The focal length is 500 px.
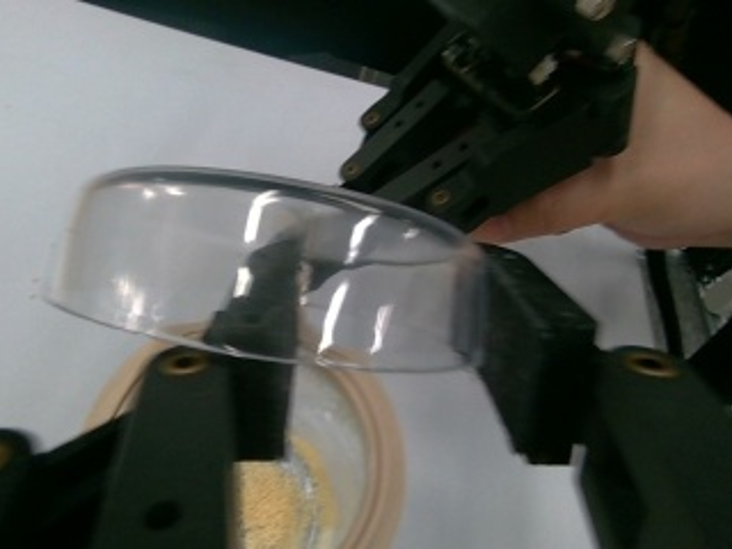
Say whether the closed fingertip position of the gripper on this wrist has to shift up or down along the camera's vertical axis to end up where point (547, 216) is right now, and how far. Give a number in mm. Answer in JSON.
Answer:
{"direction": "up", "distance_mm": 23}

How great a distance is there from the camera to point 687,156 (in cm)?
18.2

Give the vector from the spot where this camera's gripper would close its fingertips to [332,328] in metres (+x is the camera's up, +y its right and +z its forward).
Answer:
(-0.007, -0.008, -0.031)

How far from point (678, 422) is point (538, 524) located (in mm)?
184

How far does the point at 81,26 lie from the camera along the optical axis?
0.333 metres

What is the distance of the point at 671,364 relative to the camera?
0.076 meters

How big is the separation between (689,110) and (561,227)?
0.060m

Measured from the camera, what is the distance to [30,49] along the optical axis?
308 millimetres

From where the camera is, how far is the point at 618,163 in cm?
17.5

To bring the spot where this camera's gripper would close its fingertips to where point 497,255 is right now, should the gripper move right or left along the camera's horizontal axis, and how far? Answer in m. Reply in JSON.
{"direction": "right", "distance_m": 0.025}

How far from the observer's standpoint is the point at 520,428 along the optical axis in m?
0.084

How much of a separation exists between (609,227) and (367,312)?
5.83 inches

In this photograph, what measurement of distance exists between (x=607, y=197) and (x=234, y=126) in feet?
0.738

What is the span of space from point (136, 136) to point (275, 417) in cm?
26.7

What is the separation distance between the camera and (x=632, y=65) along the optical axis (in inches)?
5.64

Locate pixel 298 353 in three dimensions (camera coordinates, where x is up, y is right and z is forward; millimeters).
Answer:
(-12, -11, 76)

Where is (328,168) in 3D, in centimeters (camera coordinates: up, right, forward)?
(6.7, -2.4, 31.1)

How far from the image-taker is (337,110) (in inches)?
13.50

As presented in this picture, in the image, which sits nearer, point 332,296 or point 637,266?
point 332,296

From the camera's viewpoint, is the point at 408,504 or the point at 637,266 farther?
the point at 637,266

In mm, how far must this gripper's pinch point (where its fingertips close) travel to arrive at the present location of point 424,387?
143

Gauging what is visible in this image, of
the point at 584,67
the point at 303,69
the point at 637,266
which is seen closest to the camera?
the point at 584,67

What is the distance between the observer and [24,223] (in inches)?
9.43

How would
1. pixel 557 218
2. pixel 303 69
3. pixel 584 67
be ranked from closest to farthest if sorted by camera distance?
pixel 584 67, pixel 557 218, pixel 303 69

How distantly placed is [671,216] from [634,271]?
144 millimetres

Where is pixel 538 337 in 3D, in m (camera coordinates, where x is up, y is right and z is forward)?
(-0.010, 0.026, 0.078)

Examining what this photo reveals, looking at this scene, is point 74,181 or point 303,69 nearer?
point 74,181
